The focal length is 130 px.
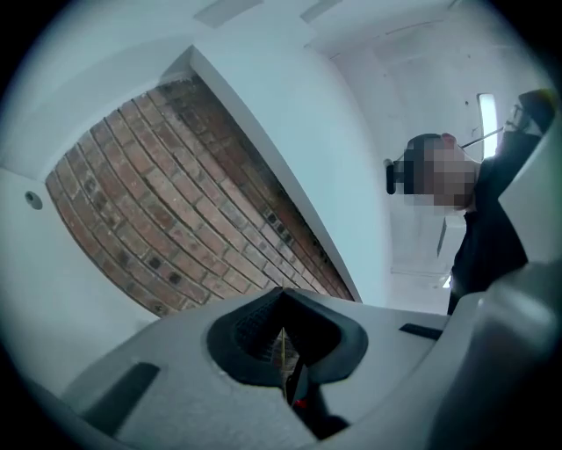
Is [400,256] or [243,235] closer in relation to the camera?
[243,235]

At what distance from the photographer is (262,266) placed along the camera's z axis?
21.45 inches

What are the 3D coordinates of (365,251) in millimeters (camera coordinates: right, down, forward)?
(715, 235, 989)

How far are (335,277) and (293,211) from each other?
650 millimetres

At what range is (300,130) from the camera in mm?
485

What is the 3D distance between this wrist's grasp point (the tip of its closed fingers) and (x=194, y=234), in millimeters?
399

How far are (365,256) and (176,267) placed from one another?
1.246 m

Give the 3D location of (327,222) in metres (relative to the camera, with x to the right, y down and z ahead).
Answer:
(0.222, -0.005, 0.597)

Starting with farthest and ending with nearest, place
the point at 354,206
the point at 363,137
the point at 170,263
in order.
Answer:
the point at 363,137 > the point at 354,206 > the point at 170,263

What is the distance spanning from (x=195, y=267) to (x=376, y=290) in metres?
2.059

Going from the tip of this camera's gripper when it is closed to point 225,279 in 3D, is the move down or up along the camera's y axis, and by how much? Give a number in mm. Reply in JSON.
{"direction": "down", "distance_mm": 152}

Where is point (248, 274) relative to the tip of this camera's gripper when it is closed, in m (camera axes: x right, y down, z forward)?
(-0.134, 0.151, 0.396)

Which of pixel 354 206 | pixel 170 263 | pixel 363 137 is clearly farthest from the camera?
pixel 363 137

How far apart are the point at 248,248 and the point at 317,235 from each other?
1.176ft

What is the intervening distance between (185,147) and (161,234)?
29.6 centimetres

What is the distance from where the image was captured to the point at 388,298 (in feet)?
8.939

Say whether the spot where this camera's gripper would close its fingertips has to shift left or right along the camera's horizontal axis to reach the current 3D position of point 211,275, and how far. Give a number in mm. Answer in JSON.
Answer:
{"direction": "left", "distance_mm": 248}

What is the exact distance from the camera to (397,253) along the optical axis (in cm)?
232.7

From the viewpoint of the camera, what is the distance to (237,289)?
0.473 metres

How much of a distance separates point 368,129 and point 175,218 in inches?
82.24

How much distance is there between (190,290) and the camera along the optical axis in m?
0.365

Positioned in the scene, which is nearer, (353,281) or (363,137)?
(353,281)

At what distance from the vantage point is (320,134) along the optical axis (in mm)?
572

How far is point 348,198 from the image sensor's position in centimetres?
74.5

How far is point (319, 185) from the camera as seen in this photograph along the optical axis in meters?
0.553

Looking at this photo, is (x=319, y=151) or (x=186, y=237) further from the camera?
(x=319, y=151)

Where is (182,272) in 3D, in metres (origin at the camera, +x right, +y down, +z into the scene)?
(-0.315, 0.158, 0.355)
